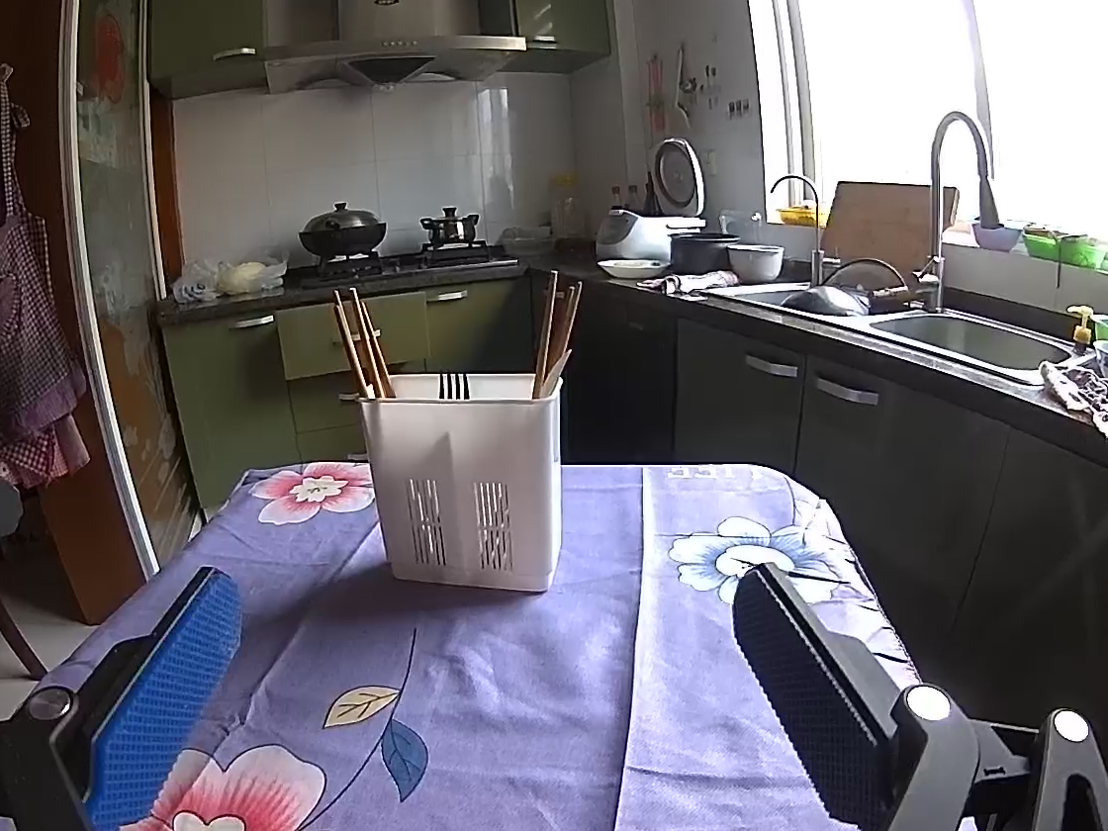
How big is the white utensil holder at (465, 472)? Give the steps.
Real size ≈ 14.0 cm
Edges: (374, 483), (559, 482)
Size in pixels = √((559 − 374)² + (483 − 482)²) = 185 px
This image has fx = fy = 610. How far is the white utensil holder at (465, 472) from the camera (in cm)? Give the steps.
Distance = focal length × real size / size in pixels = 610 × 14.0 / 185 = 46.2 cm
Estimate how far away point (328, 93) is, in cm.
221.2
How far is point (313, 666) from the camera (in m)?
0.39
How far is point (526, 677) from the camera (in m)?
0.37
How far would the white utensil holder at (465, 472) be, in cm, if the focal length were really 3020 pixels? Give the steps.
Distance = focal length × real size / size in pixels = 3020 × 14.0 / 185 = 228.5 cm
